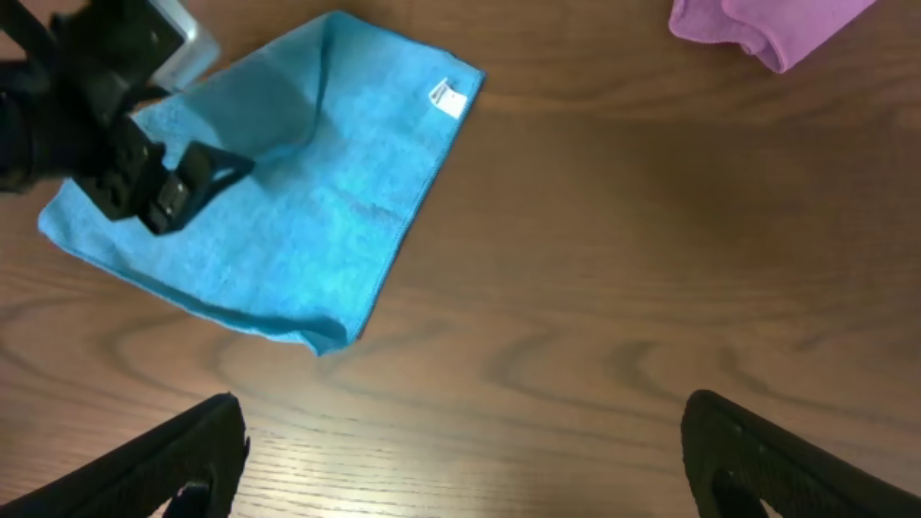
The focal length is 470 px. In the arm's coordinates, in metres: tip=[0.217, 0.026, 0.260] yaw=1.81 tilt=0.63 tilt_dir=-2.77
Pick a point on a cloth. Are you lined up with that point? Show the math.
Cloth: at (274, 266)
Where the gripper would land if lowered vertically: (490, 371)
Gap right in the picture ≈ -0.179 m
Gap up in the picture ≈ 0.083 m
Picture right, in the arm's axes = (cos(yaw), sin(yaw)) = (cos(1.81), sin(1.81)) = (-0.237, 0.972)
Picture up, in the arm's axes = (-sin(yaw), cos(yaw)) = (-0.972, -0.237)
Move = gap right × picture right + gap up × picture up = -0.179 × (-0.237, 0.972) + 0.083 × (-0.972, -0.237) = (-0.038, -0.194) m
New position = tip + move = (0.217, 0.026) + (-0.038, -0.194) = (0.179, -0.168) m
Distance to move = √((-0.038)² + (-0.194)²) = 0.198 m
Lined up (within 0.02 m)? 0.198 ≥ 0.02, so no
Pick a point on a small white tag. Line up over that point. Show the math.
Small white tag: at (449, 101)
Where the gripper would land if lowered vertically: (490, 371)
Gap right in the picture ≈ -0.032 m
Gap up in the picture ≈ 0.223 m
Picture right, in the arm's axes = (cos(yaw), sin(yaw)) = (cos(1.81), sin(1.81)) = (-0.237, 0.972)
Picture up, in the arm's axes = (-sin(yaw), cos(yaw)) = (-0.972, -0.237)
Move = gap right × picture right + gap up × picture up = -0.032 × (-0.237, 0.972) + 0.223 × (-0.972, -0.237) = (-0.209, -0.084) m
New position = tip + move = (0.217, 0.026) + (-0.209, -0.084) = (0.008, -0.058) m
Distance to move = √((-0.209)² + (-0.084)²) = 0.225 m
Already lined up (within 0.02 m)? 0.225 ≥ 0.02, so no
